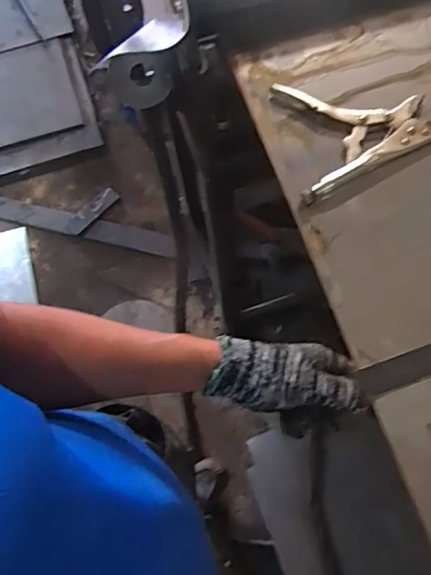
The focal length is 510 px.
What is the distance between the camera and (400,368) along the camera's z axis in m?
0.530

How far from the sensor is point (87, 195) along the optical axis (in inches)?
66.14

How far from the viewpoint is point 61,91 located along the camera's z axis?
173.2 cm

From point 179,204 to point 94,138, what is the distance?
1.182 feet

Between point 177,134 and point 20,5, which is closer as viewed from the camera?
point 177,134

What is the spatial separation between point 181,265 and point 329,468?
0.704m

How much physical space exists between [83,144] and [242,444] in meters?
1.065

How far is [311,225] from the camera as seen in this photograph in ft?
1.896

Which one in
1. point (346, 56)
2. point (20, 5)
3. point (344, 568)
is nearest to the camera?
point (346, 56)

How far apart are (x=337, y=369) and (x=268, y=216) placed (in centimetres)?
101.7

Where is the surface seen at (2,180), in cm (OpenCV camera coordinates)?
(-68.7, -34.8, 168.2)

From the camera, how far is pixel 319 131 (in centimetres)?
61.3

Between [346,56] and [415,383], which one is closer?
[415,383]

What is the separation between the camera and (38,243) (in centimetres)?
162.9

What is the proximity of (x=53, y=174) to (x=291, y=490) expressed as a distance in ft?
3.949

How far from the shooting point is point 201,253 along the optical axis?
1564 mm

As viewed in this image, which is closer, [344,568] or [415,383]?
[415,383]

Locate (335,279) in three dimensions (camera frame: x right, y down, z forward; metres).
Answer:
(0.134, -0.010, 0.565)

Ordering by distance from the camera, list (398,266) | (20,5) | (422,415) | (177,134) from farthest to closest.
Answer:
1. (20,5)
2. (177,134)
3. (398,266)
4. (422,415)

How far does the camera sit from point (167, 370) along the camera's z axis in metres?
0.495

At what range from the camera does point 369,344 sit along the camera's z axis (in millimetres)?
536

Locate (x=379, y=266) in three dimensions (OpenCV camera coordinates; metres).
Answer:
(0.185, -0.024, 0.567)

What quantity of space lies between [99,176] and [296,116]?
1.182 m
